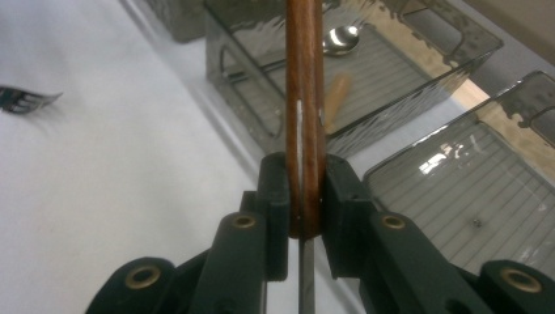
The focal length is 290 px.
Tell me the distance from the viewpoint to the spot at (335, 69).
32.6 cm.
what depth is the brown handle at (304, 97) at
9.1 cm.
Less than 40 cm between the lens and the spot at (105, 75)?
Yes.
Work out whether the spot at (193, 287) or the spot at (399, 87) is the more distant one.
The spot at (399, 87).
distance from the brown handle at (304, 97) to the spot at (63, 141)?
21.5 cm.
